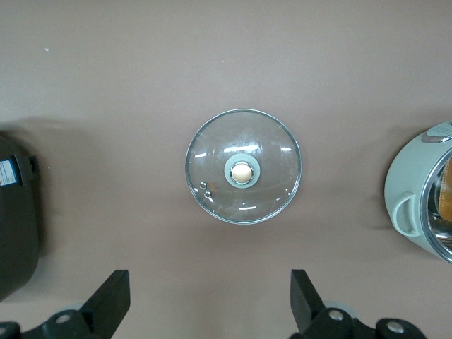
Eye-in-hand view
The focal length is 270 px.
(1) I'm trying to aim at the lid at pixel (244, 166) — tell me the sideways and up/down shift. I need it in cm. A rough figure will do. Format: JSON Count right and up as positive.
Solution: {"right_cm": 4, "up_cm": 4}
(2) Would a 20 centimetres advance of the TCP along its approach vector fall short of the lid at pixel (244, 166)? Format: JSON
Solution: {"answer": true}
